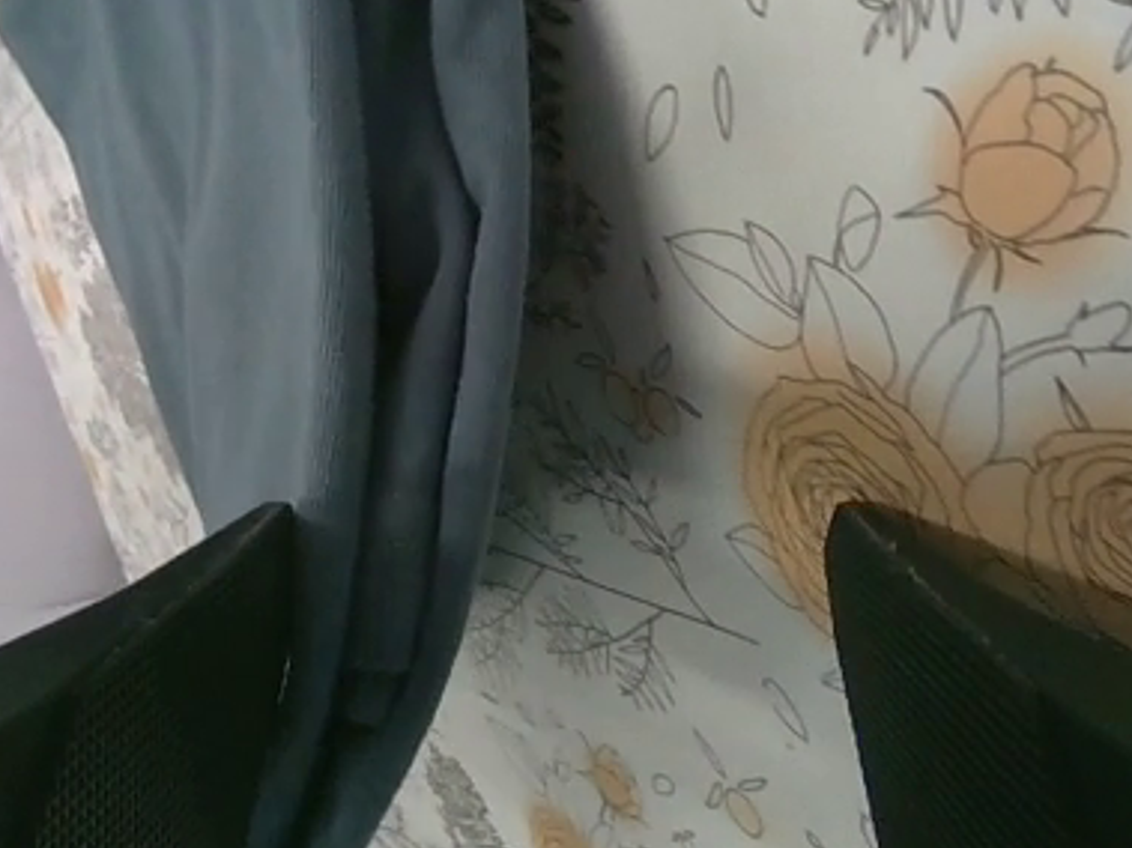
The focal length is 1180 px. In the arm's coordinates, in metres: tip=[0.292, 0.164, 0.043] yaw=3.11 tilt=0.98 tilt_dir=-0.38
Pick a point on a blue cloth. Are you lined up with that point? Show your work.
Blue cloth: at (261, 13)
Going straight down, the gripper lands at: (747, 441)
Error right in the image ~ -0.066 m
Error up in the image ~ 0.051 m
Image right, in the arm's axes = (cos(yaw), sin(yaw)) = (cos(3.11), sin(3.11)) = (-1.000, 0.032)
Image up, in the arm's axes = (-sin(yaw), cos(yaw)) = (-0.032, -1.000)
Move = error right * image right + error up * image up = -0.066 * (-1.000, 0.032) + 0.051 * (-0.032, -1.000) = (0.064, -0.053) m
Target = tip + move = (0.292, 0.164) + (0.064, -0.053) = (0.356, 0.111) m
Length of the move = sqrt(0.064**2 + (-0.053)**2) = 0.083 m
Lined up (within 0.02 m)? 0.083 >= 0.02, so no
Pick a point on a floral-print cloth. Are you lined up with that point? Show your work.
Floral-print cloth: at (1031, 88)
Going straight down, the gripper lands at: (747, 441)
Error right in the image ~ 0.032 m
Error up in the image ~ 0.061 m
Image right, in the arm's axes = (cos(yaw), sin(yaw)) = (cos(3.11), sin(3.11)) = (-1.000, 0.032)
Image up, in the arm's axes = (-sin(yaw), cos(yaw)) = (-0.032, -1.000)
Move = error right * image right + error up * image up = 0.032 * (-1.000, 0.032) + 0.061 * (-0.032, -1.000) = (-0.034, -0.060) m
Target = tip + move = (0.292, 0.164) + (-0.034, -0.060) = (0.258, 0.104) m
Length of the move = sqrt((-0.034)**2 + (-0.060)**2) = 0.069 m
Lined up (within 0.02 m)? 0.069 >= 0.02, so no
